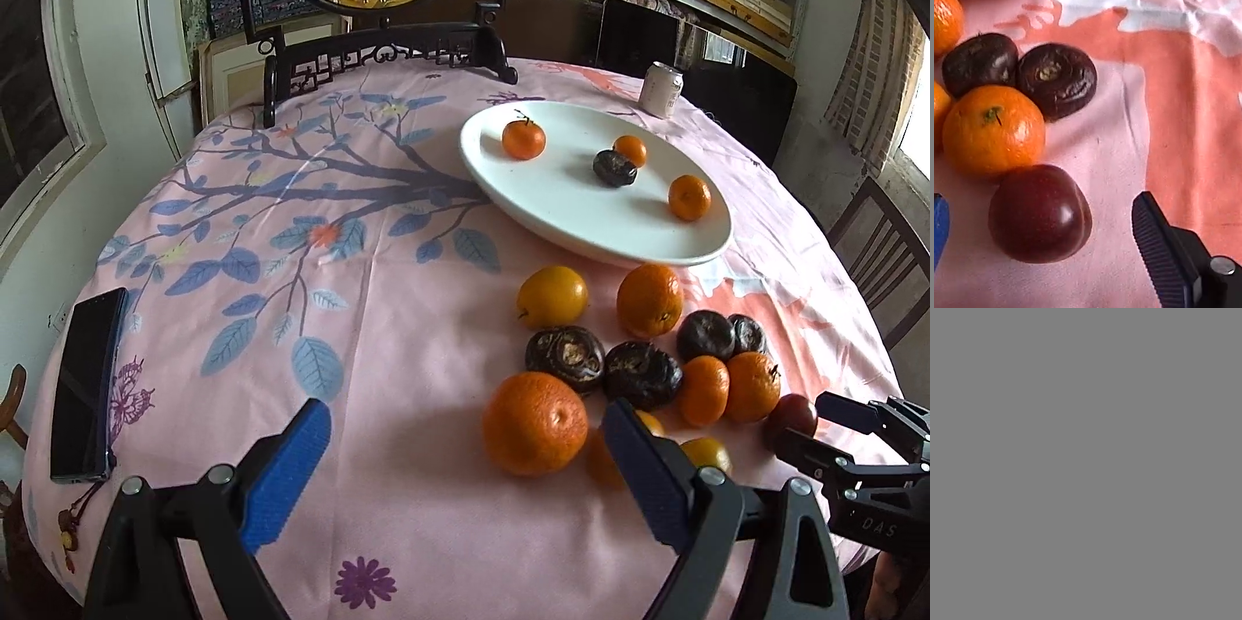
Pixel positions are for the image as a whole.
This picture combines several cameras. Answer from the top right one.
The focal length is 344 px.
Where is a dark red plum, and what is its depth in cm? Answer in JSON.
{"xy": [1040, 214], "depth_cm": 11.4}
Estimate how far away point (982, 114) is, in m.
0.135
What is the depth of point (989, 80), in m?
0.163
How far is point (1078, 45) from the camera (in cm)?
19.5
